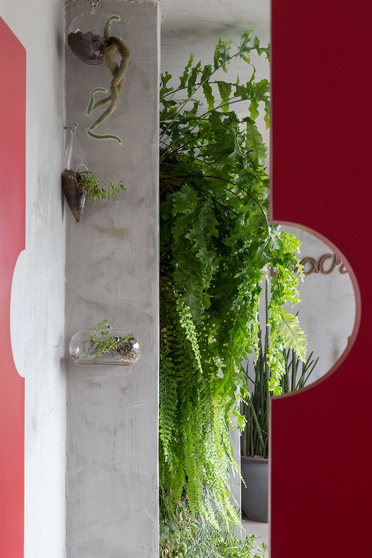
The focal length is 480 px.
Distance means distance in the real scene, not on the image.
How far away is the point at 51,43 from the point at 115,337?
3.29 feet

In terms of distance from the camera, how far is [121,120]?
179 centimetres

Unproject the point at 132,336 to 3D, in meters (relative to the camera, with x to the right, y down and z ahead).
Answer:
(-0.20, 0.21, 1.73)

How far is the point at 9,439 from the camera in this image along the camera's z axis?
106cm

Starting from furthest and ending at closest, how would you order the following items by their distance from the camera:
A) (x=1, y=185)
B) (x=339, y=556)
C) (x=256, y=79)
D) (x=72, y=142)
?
(x=256, y=79) → (x=72, y=142) → (x=1, y=185) → (x=339, y=556)

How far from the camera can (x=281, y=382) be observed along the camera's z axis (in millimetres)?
3857

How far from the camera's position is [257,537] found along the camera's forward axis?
3217 millimetres

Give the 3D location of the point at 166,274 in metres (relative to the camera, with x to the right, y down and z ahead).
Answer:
(-0.09, -0.02, 2.14)

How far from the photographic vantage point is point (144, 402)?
1.76 meters

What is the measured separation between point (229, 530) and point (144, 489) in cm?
119

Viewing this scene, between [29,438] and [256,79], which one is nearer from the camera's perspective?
[29,438]

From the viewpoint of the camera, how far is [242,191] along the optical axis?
72.8 inches

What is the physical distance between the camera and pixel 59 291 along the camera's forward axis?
5.48 ft

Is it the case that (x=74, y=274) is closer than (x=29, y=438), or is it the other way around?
(x=29, y=438)

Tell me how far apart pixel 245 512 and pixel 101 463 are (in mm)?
2509

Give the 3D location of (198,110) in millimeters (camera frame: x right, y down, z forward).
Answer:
(76, -1049, 2988)

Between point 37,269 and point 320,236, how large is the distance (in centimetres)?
98

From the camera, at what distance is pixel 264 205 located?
72.0 inches

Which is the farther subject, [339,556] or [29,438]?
[29,438]

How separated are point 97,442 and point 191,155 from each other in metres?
1.28

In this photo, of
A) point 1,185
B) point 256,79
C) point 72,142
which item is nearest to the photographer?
point 1,185

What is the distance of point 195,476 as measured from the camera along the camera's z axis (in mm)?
1920

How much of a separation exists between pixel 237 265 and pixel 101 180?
2.03 feet
